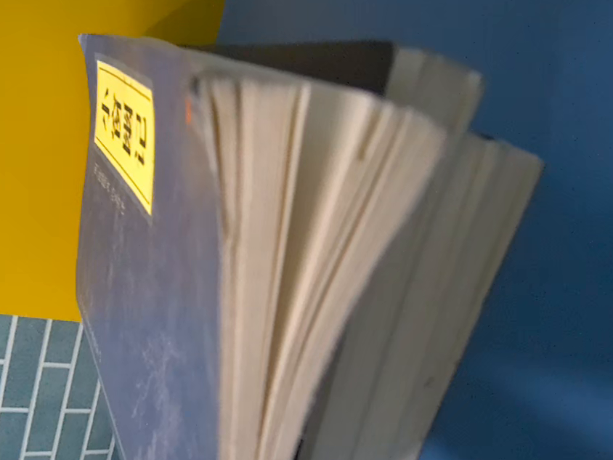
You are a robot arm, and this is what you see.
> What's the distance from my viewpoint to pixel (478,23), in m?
About 0.125 meters from the camera.
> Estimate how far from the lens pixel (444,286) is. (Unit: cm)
Roughly 9.8 centimeters from the viewpoint.
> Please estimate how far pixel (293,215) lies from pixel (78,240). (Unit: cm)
Somewhere around 19.6 centimeters.
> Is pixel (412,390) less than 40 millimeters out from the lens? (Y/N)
N
